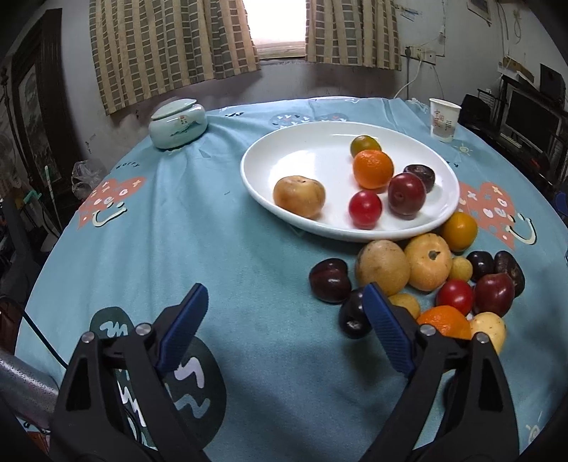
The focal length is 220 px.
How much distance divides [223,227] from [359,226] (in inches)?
5.09

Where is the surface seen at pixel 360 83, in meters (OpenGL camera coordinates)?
(0.390, 0.719, -0.893)

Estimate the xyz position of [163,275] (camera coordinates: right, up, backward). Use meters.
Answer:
(-0.108, -0.045, -0.169)

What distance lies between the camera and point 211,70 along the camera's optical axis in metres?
0.696

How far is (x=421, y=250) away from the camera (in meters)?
0.138

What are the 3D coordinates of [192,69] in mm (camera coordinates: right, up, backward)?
(-399, 682, -717)

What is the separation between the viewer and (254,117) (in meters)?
0.451

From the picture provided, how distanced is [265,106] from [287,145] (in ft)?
0.977

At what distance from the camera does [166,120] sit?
36.1 centimetres

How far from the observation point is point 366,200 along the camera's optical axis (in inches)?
6.71

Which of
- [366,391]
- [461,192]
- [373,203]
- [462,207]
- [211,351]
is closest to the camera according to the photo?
[366,391]

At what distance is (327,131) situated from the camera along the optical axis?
31.8 cm

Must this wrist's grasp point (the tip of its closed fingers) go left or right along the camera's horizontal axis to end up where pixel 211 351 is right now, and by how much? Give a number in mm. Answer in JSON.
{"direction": "left", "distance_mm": 48}

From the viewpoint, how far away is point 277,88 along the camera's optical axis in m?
0.915

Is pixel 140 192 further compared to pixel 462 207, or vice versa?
pixel 140 192

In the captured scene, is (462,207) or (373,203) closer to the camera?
(373,203)

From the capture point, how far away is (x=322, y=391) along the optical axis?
10.1 cm

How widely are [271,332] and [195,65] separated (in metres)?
1.009

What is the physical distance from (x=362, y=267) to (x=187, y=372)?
5.40 inches

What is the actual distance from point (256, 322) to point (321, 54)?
1.017 m

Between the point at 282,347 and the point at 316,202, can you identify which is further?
the point at 316,202

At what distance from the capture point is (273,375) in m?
0.111

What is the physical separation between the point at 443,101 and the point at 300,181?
41.1 centimetres

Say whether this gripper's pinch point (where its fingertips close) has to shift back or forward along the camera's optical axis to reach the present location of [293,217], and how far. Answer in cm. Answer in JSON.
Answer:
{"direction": "forward", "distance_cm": 3.1}

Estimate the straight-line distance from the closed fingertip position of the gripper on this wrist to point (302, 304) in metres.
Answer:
0.031

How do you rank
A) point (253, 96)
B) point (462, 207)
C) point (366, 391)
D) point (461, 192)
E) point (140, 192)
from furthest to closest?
point (253, 96) → point (140, 192) → point (461, 192) → point (462, 207) → point (366, 391)

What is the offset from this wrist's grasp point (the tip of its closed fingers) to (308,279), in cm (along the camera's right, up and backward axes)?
(1.9, -0.6, -3.2)
